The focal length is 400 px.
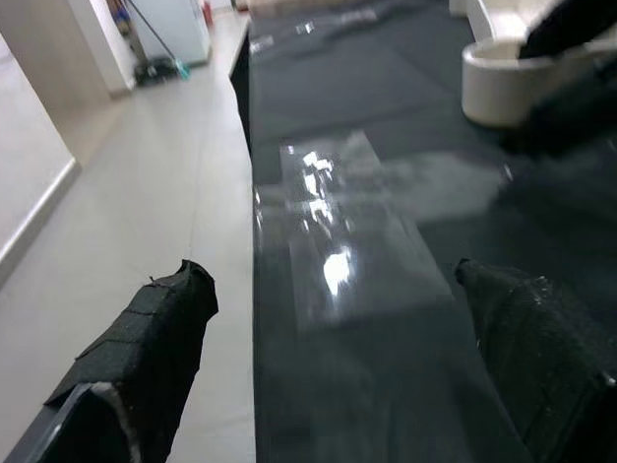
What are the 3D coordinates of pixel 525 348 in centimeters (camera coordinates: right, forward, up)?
(4.1, 7.5, -2.2)

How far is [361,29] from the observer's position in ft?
1.65

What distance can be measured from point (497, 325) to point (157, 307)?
0.229ft

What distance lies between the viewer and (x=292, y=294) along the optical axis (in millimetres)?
172

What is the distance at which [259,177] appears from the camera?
0.825 feet

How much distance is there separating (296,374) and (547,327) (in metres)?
0.09

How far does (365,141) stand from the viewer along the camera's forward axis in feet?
0.89

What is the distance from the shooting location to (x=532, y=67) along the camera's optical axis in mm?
211

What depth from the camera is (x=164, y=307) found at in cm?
7.9

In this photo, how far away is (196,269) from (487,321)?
0.07 m

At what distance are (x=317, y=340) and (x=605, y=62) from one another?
0.15 metres

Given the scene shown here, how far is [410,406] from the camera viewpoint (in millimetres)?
127

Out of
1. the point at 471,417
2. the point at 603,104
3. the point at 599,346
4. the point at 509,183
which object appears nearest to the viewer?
the point at 599,346

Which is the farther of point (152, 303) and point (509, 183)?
point (509, 183)

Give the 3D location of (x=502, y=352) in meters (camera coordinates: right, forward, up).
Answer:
(0.040, 0.083, -0.025)

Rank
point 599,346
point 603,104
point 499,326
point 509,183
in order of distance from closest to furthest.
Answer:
point 599,346
point 499,326
point 603,104
point 509,183

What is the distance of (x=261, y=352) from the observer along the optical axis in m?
0.15

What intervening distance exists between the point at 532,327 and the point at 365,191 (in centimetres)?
15.7

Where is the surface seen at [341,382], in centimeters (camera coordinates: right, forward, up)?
(1.1, 13.8, -5.2)

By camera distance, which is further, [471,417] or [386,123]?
[386,123]

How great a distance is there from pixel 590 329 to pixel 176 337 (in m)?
0.07

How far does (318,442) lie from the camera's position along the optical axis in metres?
0.12

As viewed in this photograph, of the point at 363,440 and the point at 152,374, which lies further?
the point at 363,440
